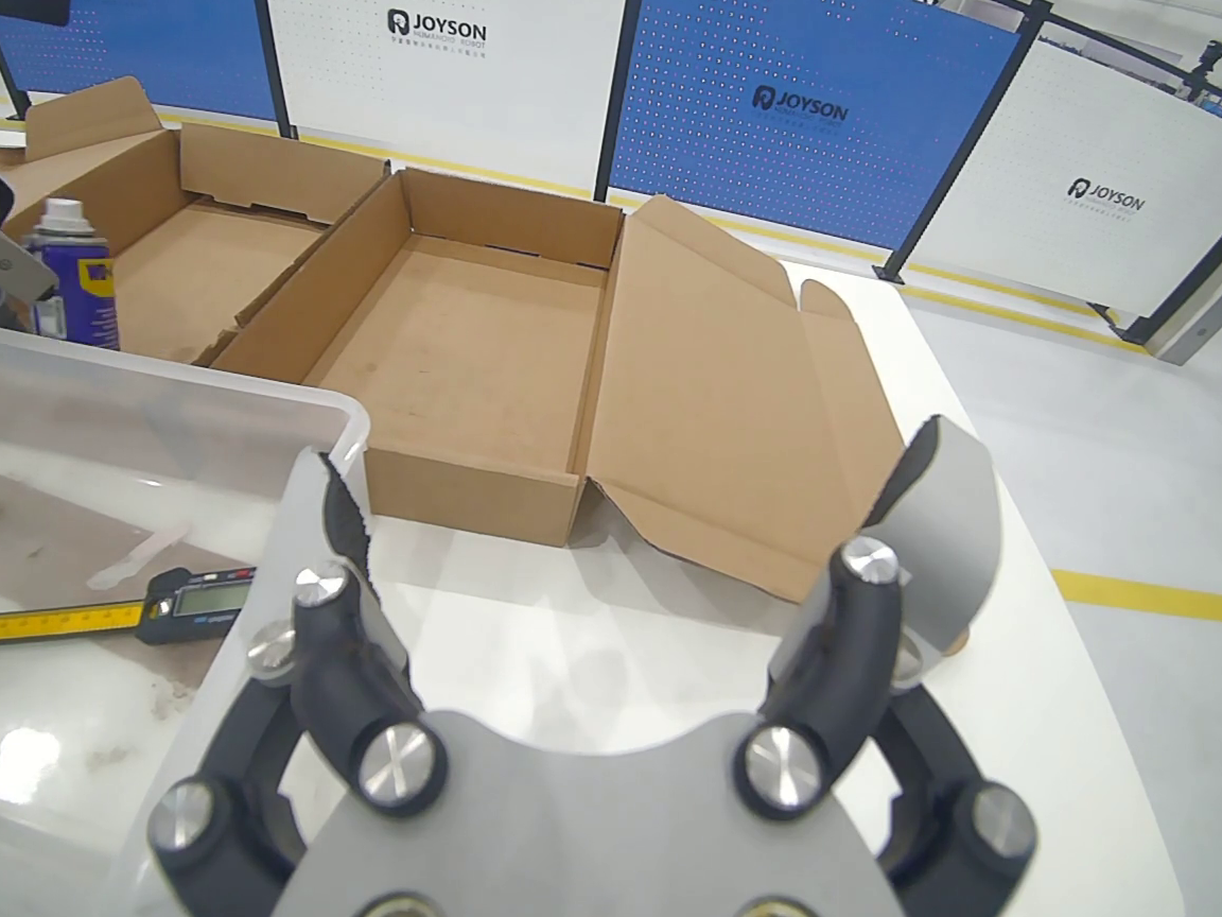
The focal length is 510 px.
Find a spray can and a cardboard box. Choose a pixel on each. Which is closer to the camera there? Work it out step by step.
Spray can: at (71, 304), depth: about 26.1 cm
Cardboard box: at (523, 346), depth: about 41.8 cm
Comparison: 26.1 < 41.8
Closer: spray can
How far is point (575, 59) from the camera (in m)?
2.013
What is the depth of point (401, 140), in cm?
233.7
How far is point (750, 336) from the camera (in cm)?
43.1
